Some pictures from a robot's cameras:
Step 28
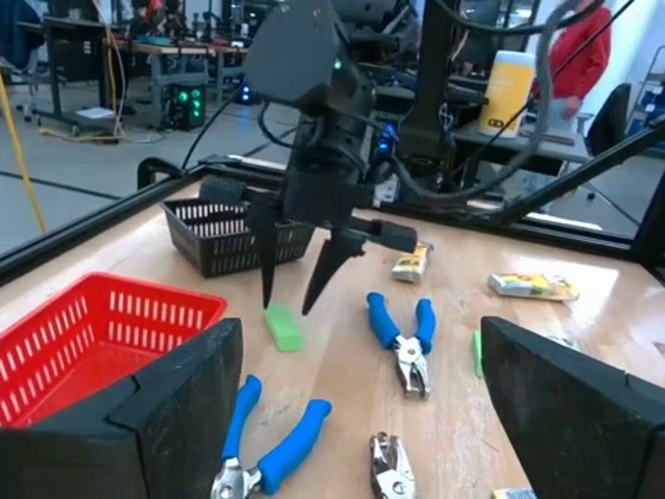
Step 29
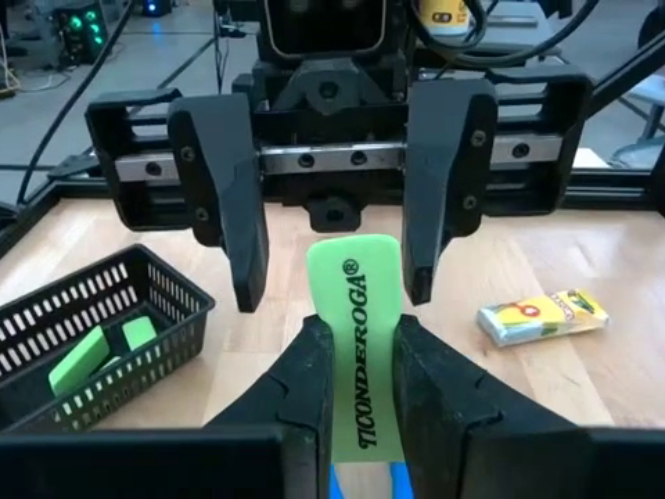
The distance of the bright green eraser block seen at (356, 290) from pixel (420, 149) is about seven centimetres.
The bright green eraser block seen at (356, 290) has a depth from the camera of ten centimetres.
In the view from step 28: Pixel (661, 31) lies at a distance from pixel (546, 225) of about four hundred eleven centimetres.
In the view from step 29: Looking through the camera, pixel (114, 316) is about thirty-seven centimetres away.
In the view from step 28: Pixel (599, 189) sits three hundred sixty-five centimetres from the camera.
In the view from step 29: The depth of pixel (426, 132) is fifteen centimetres.
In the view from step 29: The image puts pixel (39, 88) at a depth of three hundred sixty centimetres.
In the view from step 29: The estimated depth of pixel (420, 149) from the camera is fifteen centimetres.
